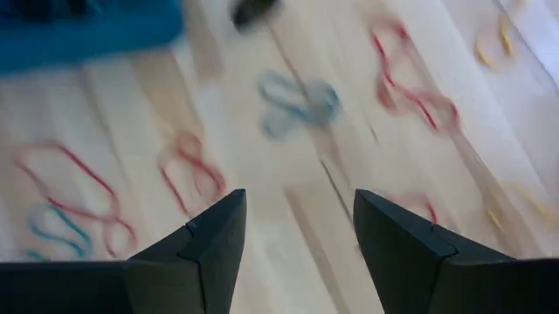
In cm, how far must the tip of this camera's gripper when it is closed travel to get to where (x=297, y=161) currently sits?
16.0

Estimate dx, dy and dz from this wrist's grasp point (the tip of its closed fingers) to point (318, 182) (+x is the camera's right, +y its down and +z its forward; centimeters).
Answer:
(2.7, 0.6, 15.6)

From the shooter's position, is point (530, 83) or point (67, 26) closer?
point (67, 26)

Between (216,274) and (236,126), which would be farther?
(236,126)

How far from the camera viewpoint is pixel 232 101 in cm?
27.7

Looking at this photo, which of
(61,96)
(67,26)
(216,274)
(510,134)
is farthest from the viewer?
(61,96)

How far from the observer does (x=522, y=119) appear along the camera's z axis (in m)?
0.263

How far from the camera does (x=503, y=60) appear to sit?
269mm

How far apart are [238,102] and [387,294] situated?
22.6cm

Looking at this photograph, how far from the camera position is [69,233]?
0.885 feet

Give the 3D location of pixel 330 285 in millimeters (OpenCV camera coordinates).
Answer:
(47, 117, 255)

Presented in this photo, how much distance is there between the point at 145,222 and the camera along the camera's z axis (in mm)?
268

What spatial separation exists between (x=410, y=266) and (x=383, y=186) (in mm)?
202

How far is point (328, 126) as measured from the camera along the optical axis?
0.887 feet

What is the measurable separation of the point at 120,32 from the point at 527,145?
377 mm

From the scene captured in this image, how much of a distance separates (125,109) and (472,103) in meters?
0.337

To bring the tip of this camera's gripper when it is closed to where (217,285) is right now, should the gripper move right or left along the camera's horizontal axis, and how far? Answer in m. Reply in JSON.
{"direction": "left", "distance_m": 0.026}

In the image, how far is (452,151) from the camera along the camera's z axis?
0.862ft

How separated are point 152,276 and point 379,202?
0.240 feet

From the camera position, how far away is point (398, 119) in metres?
0.268

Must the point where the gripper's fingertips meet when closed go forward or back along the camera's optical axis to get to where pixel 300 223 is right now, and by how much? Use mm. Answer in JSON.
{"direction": "forward", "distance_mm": 153}

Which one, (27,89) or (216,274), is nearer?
(216,274)

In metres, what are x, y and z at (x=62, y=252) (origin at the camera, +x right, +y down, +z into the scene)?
(-0.206, 0.092, 0.268)

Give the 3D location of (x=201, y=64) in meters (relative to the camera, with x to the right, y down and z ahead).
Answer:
(-0.076, -0.092, 0.282)

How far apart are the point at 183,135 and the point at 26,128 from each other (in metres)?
0.162

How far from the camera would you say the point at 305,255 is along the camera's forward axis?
0.850 ft

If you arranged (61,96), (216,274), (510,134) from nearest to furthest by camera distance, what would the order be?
(216,274) → (510,134) → (61,96)
